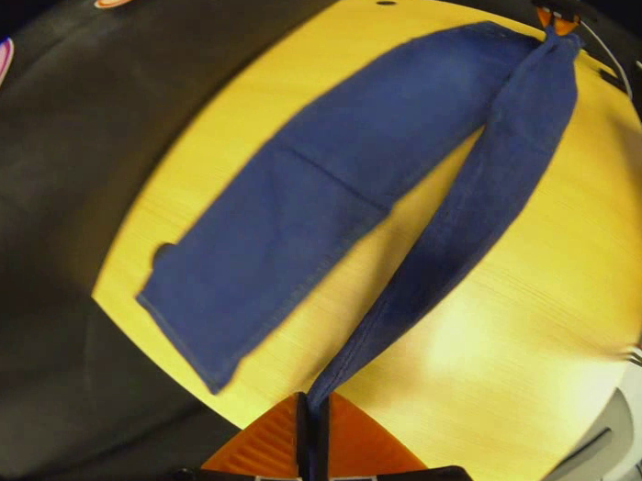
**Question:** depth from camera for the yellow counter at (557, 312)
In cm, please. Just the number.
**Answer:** 21

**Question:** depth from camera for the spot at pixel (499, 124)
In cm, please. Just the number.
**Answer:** 25

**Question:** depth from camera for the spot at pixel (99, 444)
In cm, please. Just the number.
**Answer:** 34

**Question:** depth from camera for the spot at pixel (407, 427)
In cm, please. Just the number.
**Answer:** 22

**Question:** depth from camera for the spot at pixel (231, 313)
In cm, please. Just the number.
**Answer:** 29

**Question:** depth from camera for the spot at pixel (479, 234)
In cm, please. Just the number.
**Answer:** 23

